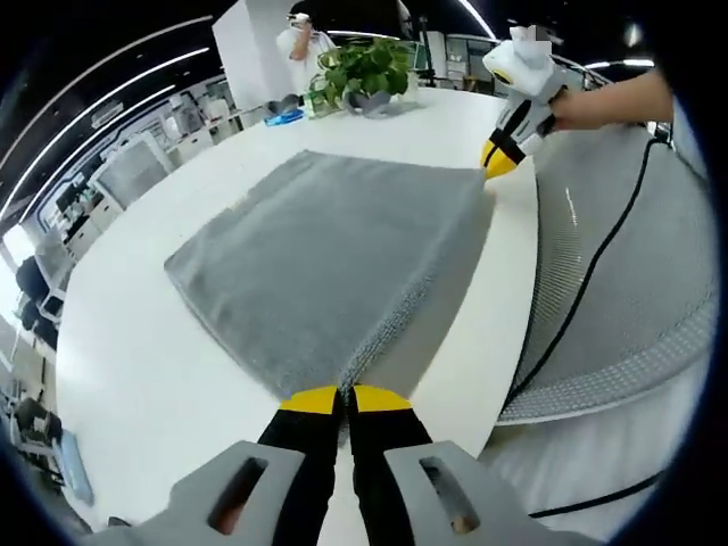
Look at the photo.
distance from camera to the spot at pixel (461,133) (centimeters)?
Looks like 45.9cm.

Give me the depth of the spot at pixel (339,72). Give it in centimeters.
Estimated at 58.4cm.

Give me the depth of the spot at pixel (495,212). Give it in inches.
About 9.7in.

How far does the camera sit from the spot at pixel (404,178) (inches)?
The camera is 12.2in from the spot at pixel (404,178).

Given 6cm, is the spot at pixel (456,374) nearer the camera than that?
No.

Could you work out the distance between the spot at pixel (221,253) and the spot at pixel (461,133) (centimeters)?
They're about 55.6cm apart.

